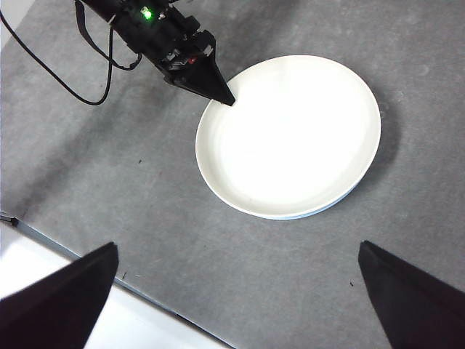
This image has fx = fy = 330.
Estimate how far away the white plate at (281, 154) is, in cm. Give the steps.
Physical size ≈ 20.2 cm
Edge pixels: (227, 203), (351, 71)
Size in pixels = √((351 - 227)² + (203 - 71)²) = 181 px
Distance = focal length × physical size / size in pixels = 330 × 20.2 / 181 = 36.8 cm
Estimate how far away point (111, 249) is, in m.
0.12
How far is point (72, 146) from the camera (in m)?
0.53
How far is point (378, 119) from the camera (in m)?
0.34
